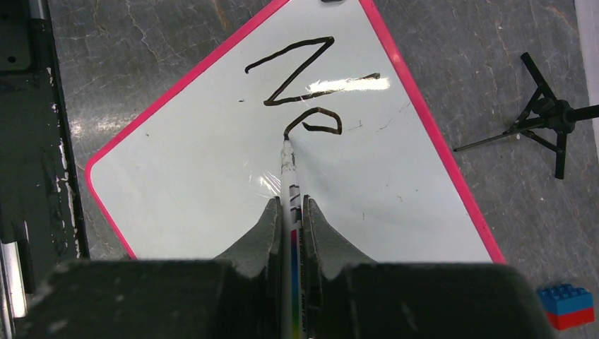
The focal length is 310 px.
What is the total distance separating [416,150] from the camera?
16.7 centimetres

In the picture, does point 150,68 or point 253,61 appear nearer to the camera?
point 253,61

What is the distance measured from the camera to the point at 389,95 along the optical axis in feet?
0.537

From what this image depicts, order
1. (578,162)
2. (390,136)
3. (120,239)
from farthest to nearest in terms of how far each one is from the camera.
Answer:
(578,162)
(120,239)
(390,136)

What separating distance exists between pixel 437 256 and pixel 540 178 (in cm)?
37.6

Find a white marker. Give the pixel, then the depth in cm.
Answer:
[288,173], 16.4 cm

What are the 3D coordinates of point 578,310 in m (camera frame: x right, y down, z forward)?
(0.376, 0.188, 0.409)

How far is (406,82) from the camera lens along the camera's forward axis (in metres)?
0.159

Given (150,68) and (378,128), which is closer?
(378,128)

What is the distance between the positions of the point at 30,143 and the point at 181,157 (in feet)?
0.581

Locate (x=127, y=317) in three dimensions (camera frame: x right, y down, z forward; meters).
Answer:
(-0.017, 0.015, 0.031)

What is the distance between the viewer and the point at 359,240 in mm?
196

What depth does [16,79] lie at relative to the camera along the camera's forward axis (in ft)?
0.933

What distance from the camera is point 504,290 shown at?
33 mm

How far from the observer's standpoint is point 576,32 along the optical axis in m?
0.468

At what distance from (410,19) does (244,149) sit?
0.320 meters

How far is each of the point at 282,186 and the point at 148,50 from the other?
0.832 feet

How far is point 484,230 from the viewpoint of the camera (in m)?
0.167
